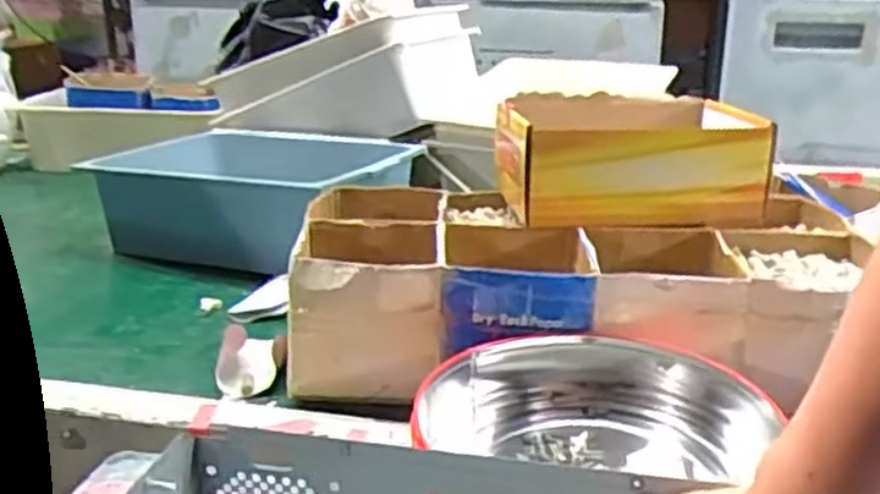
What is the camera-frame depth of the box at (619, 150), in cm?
89.2
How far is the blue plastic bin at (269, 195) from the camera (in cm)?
117.0
